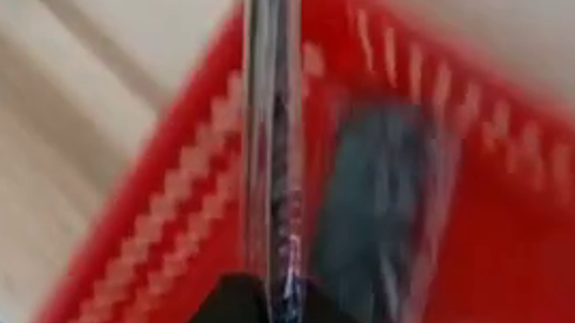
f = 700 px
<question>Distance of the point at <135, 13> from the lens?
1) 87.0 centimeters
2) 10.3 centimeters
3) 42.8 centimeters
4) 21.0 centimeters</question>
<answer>4</answer>
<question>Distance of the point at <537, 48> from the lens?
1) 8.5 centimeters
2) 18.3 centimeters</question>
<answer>2</answer>
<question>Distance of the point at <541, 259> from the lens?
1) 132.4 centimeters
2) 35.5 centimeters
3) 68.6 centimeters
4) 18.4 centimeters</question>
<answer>4</answer>
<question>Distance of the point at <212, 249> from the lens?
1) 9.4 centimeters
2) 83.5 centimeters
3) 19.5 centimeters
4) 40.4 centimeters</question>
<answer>3</answer>
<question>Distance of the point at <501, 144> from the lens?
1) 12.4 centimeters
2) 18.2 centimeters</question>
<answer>2</answer>
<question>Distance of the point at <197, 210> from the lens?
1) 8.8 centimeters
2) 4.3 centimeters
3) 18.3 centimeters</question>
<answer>3</answer>
